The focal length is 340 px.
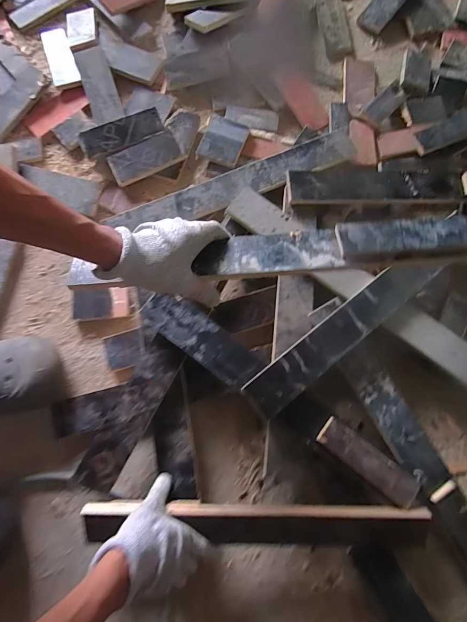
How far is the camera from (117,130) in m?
0.67

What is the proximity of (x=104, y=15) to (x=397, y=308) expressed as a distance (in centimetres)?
91.1

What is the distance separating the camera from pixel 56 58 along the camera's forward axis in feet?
2.54

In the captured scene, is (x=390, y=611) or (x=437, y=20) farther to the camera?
(x=437, y=20)

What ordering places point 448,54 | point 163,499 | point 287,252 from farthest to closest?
point 448,54 → point 163,499 → point 287,252

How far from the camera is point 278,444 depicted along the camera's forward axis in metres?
0.52

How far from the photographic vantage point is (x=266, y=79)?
712mm

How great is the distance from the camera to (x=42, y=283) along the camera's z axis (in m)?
0.65

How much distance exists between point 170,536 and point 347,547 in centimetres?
27.8

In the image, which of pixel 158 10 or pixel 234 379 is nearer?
pixel 234 379

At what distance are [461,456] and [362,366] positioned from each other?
23.5 cm

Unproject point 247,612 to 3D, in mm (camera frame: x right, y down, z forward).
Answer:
(23, 466, 535)

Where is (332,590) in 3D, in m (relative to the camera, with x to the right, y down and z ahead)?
(0.152, 0.428, 0.527)

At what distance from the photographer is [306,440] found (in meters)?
0.52

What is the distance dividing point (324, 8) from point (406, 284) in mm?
699

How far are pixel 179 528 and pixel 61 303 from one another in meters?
0.43

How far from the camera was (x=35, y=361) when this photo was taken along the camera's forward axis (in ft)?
1.82

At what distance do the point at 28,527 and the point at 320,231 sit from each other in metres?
0.65

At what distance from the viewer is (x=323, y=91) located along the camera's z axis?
71.6 cm

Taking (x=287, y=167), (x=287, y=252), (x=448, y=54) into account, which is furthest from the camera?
(x=448, y=54)

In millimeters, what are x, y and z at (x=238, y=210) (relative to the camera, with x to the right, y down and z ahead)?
(9, -179, 594)

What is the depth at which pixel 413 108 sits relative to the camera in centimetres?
69.6
